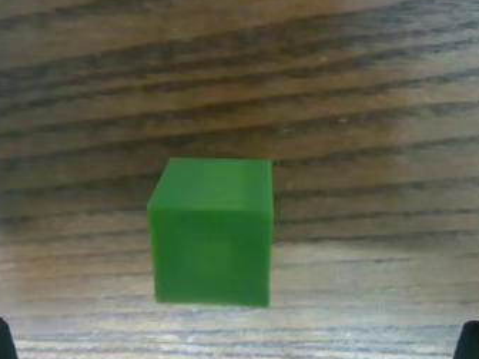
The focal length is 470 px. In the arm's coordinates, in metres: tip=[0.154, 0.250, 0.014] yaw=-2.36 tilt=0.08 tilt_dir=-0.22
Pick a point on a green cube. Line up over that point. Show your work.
Green cube: at (211, 231)
Going straight down, the gripper lands at: (239, 322)
Error right in the image ≈ -0.006 m
Error up in the image ≈ 0.023 m
Image right, in the arm's axes = (cos(yaw), sin(yaw)) = (cos(-2.36), sin(-2.36)) = (-0.710, -0.704)
Image up, in the arm's axes = (-sin(yaw), cos(yaw)) = (0.704, -0.710)
Move = error right × image right + error up × image up = -0.006 × (-0.710, -0.704) + 0.023 × (0.704, -0.710) = (0.020, -0.012) m
New position = tip + move = (0.154, 0.250) + (0.020, -0.012) = (0.174, 0.238) m
Length of the move = √(0.020² + (-0.012)²) = 0.023 m
Lined up to begin with (within 0.02 m)? 0.023 ≥ 0.02, so no
